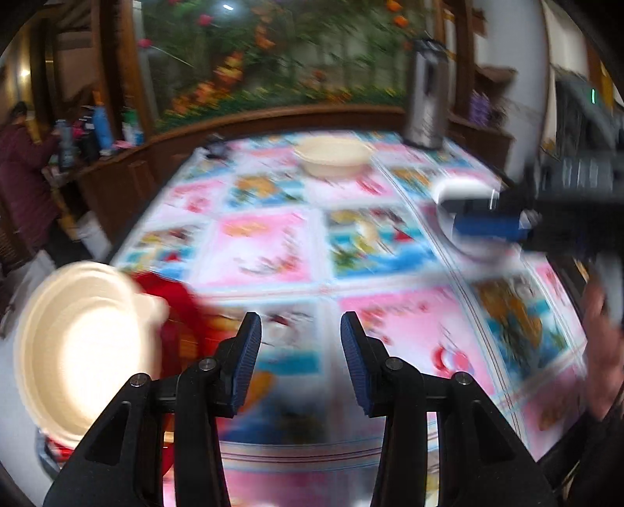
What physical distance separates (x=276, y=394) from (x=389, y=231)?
8.96 inches

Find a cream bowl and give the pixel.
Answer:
(85,347)

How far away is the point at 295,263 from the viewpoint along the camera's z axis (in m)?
0.26

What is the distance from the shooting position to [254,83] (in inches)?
42.42

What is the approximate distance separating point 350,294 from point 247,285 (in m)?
0.10

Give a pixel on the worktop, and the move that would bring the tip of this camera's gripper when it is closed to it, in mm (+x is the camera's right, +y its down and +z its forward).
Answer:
[273,249], offset (-30, -42, 147)

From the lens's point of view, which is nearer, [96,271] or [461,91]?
[96,271]

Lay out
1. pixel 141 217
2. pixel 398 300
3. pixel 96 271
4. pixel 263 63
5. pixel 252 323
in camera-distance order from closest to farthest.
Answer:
pixel 252 323 → pixel 96 271 → pixel 398 300 → pixel 141 217 → pixel 263 63

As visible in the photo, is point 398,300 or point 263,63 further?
point 263,63

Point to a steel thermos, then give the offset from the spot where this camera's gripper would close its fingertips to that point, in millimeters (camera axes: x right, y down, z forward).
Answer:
[426,94], offset (292, -408, 277)

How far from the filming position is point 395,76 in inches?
42.25

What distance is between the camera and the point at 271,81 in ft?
3.54

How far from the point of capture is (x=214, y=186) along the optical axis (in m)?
0.42

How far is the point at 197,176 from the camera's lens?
0.47 m

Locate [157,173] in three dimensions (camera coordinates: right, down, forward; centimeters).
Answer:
(-90.5, -52.3, 126.9)

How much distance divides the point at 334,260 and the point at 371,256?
0.04 meters

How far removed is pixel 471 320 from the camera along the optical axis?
183mm

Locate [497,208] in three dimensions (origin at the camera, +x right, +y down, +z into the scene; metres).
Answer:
(0.109, -0.026, 0.098)

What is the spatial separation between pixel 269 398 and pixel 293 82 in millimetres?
1425

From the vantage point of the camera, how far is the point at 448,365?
0.513ft
